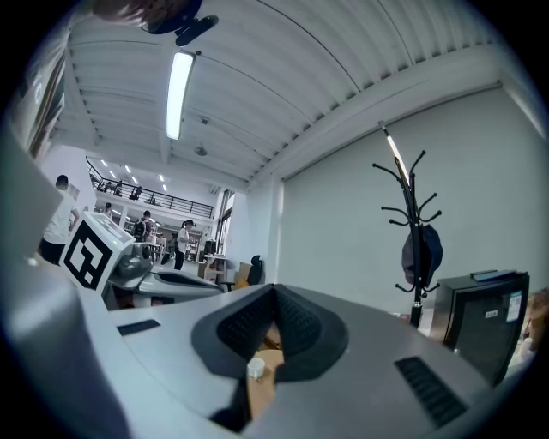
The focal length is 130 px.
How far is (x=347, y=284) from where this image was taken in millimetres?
1094

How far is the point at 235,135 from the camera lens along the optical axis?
1.786m

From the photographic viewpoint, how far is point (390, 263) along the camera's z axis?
33.02 inches

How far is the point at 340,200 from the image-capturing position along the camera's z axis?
1369 millimetres

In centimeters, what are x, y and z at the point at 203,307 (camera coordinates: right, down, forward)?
(-4.6, 5.3, 6.5)

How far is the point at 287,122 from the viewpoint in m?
1.541

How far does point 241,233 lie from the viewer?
2.898m

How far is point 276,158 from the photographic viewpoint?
215.8 centimetres

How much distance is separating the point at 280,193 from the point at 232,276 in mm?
2085

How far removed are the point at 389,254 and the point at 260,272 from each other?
1.611m

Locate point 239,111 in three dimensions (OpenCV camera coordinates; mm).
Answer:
(-502, -1463, 1385)

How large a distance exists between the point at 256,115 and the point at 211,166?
64.61 inches

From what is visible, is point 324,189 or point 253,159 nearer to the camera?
point 324,189

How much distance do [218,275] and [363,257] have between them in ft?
9.587

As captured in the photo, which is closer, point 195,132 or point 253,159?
point 195,132

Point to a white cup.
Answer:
(256, 369)

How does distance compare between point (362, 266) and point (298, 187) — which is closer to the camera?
point (362, 266)

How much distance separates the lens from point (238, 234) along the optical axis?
3019mm
